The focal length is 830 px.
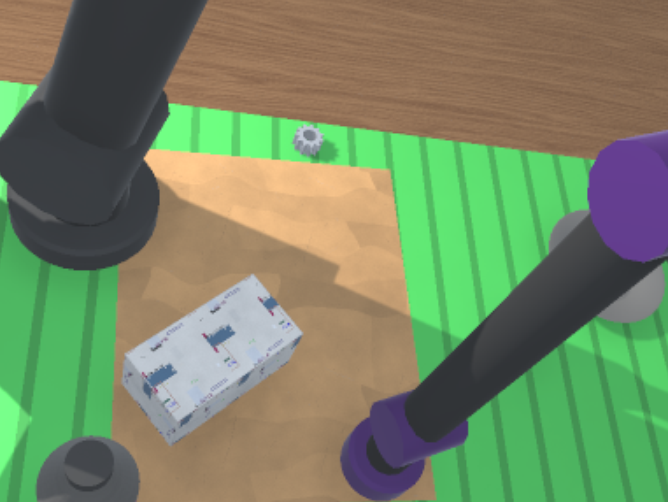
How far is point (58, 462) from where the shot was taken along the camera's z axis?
1.810 feet

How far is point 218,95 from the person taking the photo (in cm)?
213.9

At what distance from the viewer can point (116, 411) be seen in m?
0.72

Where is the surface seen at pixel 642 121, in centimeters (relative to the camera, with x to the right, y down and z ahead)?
(94.4, -39.3, 251.4)

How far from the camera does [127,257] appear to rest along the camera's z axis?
0.78m

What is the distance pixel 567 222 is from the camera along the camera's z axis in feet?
3.07

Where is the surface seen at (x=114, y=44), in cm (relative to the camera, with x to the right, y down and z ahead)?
(-14.3, -13.4, 54.7)

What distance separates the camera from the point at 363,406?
777 millimetres

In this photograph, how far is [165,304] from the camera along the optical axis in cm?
77.8

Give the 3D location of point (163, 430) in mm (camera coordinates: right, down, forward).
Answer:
(-144, 153, 702)

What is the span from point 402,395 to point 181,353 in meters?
0.19

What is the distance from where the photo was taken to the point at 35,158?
0.65 meters

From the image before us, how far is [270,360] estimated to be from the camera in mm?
719
